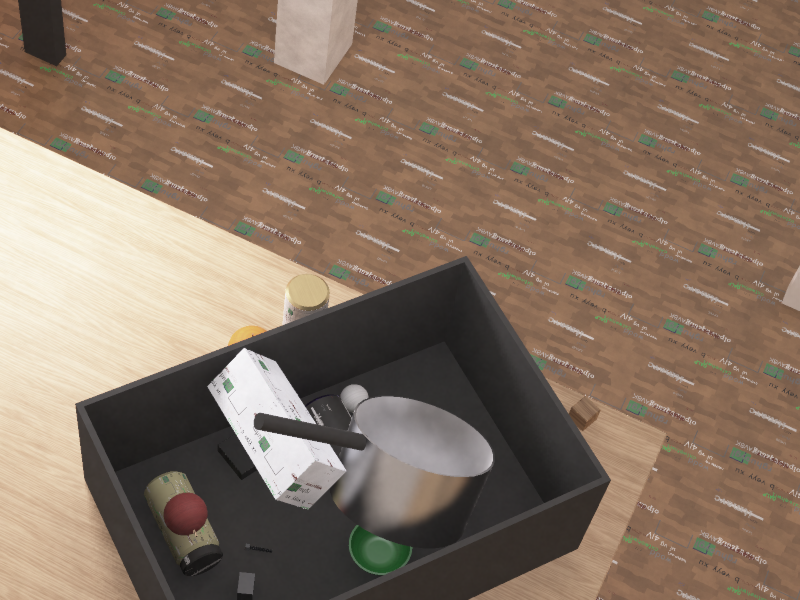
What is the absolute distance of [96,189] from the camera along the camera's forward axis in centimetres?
255.2

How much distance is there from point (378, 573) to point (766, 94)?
2282 millimetres

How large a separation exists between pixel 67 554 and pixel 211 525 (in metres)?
0.204

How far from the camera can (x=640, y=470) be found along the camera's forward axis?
93.51 inches

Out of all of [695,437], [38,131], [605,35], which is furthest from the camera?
[605,35]

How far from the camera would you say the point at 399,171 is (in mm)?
3783

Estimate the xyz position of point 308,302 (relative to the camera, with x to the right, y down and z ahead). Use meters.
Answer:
(-0.135, 0.004, 2.330)

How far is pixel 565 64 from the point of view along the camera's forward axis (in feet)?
13.239

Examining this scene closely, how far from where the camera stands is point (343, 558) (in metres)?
2.239

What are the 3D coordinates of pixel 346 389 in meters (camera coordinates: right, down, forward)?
(-0.080, 0.134, 2.350)

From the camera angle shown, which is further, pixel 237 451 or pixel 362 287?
pixel 362 287

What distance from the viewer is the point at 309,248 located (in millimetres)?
3629

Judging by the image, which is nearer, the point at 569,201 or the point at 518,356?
the point at 518,356

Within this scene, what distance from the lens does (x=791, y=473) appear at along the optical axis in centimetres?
343.9

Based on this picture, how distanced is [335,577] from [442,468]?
0.710 feet

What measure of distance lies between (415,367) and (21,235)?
657 mm

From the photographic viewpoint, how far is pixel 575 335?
3.577 metres
